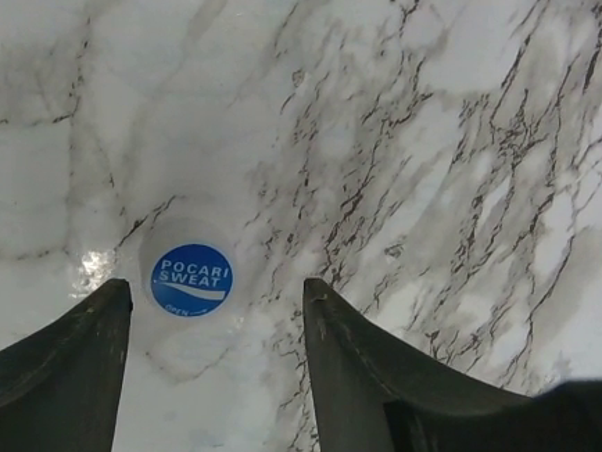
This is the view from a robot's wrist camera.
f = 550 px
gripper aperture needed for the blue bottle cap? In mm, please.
A gripper closing on the blue bottle cap needs an opening of about 24 mm.
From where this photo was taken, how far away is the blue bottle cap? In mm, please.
The z-distance from the camera to the blue bottle cap is 160 mm.
